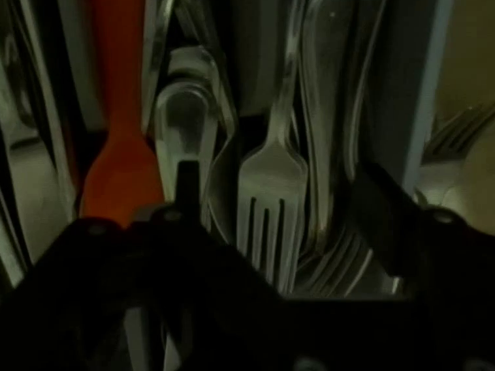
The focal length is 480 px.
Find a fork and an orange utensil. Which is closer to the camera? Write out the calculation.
Fork: pixel (449, 145), depth ≈ 23.4 cm
Orange utensil: pixel (121, 189), depth ≈ 19.1 cm
Comparison: 19.1 < 23.4
Closer: orange utensil
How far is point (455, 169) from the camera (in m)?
0.244
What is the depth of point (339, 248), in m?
0.235
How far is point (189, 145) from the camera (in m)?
0.191
